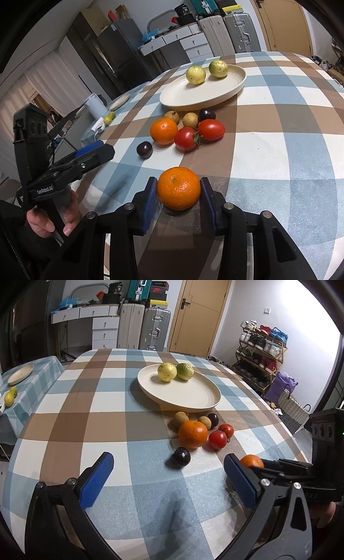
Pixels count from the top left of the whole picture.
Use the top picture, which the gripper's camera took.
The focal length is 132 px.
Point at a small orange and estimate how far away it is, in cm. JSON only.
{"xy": [179, 188], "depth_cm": 10.9}
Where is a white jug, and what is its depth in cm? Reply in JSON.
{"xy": [95, 106], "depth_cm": 98.7}
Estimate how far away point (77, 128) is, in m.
1.033
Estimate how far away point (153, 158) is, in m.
0.204
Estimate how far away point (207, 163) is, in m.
0.155
